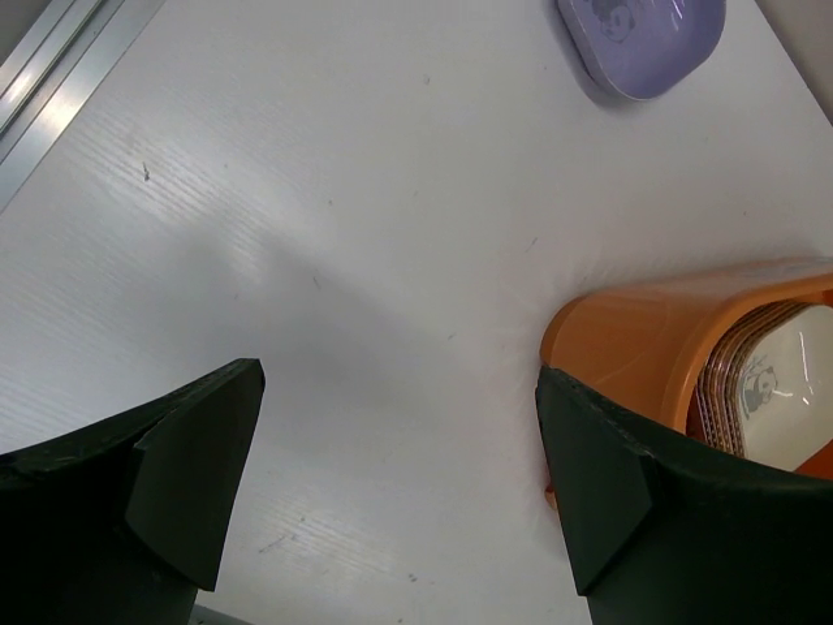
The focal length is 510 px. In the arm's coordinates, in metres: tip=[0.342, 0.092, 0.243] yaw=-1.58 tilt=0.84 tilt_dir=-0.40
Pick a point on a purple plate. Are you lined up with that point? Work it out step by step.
Purple plate: pixel (641, 39)
Going straight down, the gripper lands at: (284, 303)
Error right in the image ≈ 0.295 m
Error up in the image ≈ 0.215 m
Image right, in the arm's axes = (cos(yaw), sin(yaw)) = (cos(-1.58), sin(-1.58)) = (-0.009, -1.000)
Image up, in the arm's axes = (-sin(yaw), cos(yaw)) = (1.000, -0.009)
Move = error right * image right + error up * image up = 0.295 * (-0.009, -1.000) + 0.215 * (1.000, -0.009) = (0.212, -0.297) m
Goal = tip + move = (0.342, 0.092) + (0.212, -0.297) = (0.554, -0.205) m
Distance to move = sqrt(0.212^2 + (-0.297)^2) = 0.365 m
Lined up (within 0.02 m)? 0.365 >= 0.02, so no
